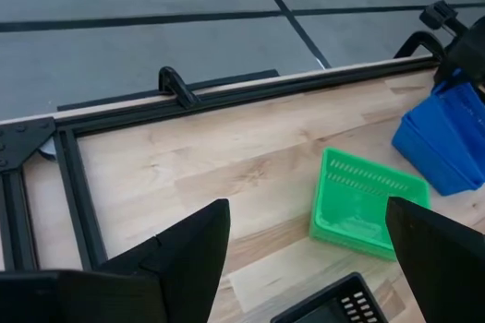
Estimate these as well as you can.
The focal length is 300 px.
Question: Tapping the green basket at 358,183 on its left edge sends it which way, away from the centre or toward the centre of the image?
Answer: Away from the centre

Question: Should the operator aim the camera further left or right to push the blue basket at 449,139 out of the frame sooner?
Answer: Left

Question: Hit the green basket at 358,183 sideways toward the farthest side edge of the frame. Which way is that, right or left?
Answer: Left

